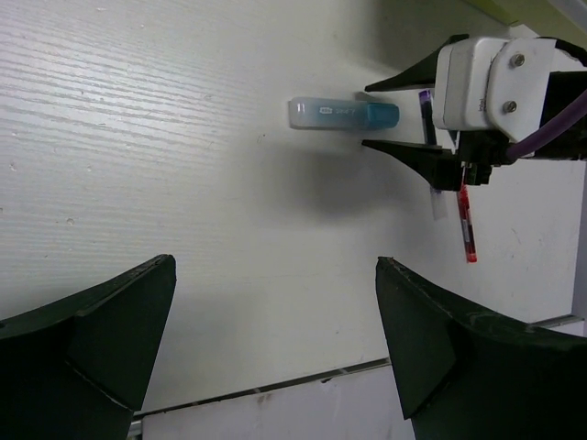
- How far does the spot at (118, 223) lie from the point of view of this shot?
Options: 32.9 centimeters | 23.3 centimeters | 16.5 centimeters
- 23.3 centimeters
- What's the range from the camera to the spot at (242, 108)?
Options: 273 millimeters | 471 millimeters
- 273 millimeters
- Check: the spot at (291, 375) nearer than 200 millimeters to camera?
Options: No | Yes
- No
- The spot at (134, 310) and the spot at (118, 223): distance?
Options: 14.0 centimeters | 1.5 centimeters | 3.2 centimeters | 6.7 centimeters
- 14.0 centimeters
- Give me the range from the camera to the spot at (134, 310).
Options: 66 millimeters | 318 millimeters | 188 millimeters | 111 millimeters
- 111 millimeters
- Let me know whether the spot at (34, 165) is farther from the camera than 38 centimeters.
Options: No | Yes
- No
